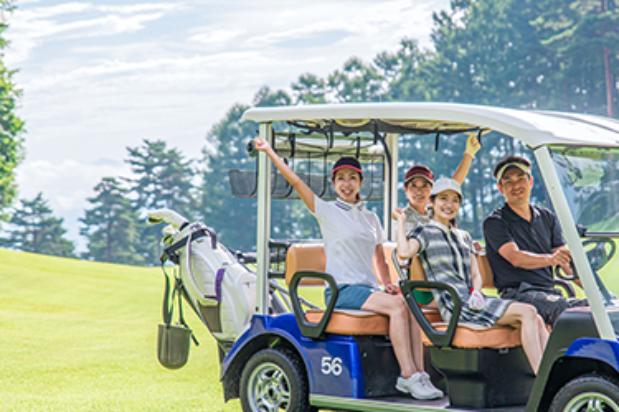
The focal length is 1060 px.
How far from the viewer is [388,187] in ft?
28.8

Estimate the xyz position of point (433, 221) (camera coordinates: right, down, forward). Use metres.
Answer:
(0.81, 0.10, 6.94)

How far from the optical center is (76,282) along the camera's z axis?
3099cm

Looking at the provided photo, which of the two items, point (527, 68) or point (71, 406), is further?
point (527, 68)

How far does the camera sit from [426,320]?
6.71m

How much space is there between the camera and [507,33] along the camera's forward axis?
70.4 m

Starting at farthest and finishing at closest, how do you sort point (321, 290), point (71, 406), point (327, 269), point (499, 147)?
point (499, 147) → point (321, 290) → point (71, 406) → point (327, 269)

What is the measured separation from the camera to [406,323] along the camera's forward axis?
689cm

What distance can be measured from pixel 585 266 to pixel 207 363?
26.7 ft

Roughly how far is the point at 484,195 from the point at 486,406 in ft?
205

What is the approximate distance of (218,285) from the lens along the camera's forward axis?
8.36 meters

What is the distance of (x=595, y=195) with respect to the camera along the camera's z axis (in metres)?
6.13

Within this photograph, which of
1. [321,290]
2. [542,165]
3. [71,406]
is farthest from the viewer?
[321,290]

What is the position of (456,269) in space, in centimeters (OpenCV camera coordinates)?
(95, 41, 680)

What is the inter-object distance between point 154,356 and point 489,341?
8486mm

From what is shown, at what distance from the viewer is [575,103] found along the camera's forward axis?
214 feet

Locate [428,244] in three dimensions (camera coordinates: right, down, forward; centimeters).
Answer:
(76, 25, 678)

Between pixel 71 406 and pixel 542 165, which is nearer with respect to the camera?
pixel 542 165

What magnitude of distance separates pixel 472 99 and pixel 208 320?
202 ft

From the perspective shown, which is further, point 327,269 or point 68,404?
point 68,404

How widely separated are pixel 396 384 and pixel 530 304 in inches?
45.1

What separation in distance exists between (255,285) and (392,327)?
1603 mm

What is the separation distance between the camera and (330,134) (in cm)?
811
